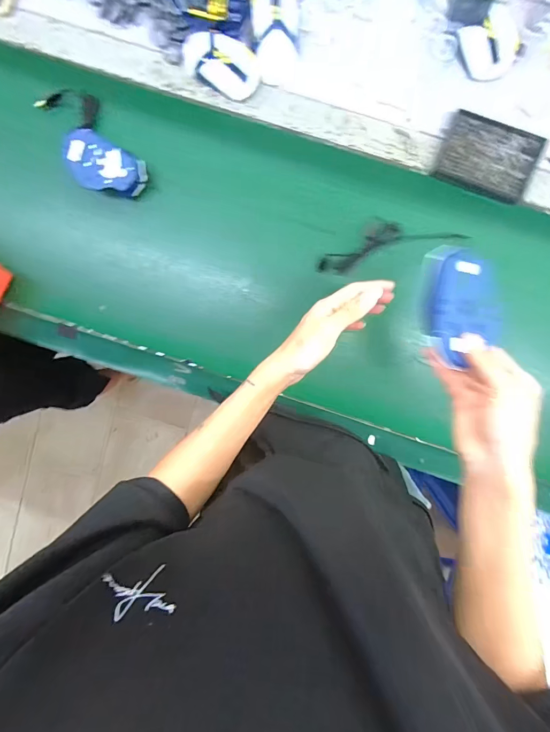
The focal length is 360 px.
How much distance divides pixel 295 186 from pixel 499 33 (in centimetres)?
33.1

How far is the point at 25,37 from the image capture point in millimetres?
569

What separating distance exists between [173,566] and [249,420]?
0.171 metres

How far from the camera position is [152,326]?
0.622 m

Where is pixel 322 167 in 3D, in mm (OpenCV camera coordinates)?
(73, -304, 552)

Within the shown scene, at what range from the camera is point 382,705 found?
173 mm

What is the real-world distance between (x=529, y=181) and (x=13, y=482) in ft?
6.131

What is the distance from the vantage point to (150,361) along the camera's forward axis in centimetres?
62.7

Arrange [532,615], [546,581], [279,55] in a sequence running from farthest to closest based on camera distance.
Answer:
[546,581] > [279,55] > [532,615]

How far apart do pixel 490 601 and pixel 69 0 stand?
0.946 metres

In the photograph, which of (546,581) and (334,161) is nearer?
(334,161)

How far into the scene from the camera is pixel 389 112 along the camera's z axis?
1.781 feet

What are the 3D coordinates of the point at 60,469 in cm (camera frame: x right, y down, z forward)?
(-86.6, 41.7, 145.2)

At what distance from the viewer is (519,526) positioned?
32.2cm

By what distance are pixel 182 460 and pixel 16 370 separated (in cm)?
61.3

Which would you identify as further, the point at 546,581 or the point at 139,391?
the point at 139,391

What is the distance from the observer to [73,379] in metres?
0.917

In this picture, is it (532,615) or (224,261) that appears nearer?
(532,615)

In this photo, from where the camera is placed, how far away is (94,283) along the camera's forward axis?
24.09 inches

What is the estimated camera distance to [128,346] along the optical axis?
24.78 inches

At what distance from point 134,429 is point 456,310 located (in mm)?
1368

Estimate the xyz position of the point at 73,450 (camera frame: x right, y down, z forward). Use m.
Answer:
(-0.794, 0.332, 1.419)

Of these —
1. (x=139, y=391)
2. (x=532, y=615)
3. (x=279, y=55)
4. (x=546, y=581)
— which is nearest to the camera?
(x=532, y=615)
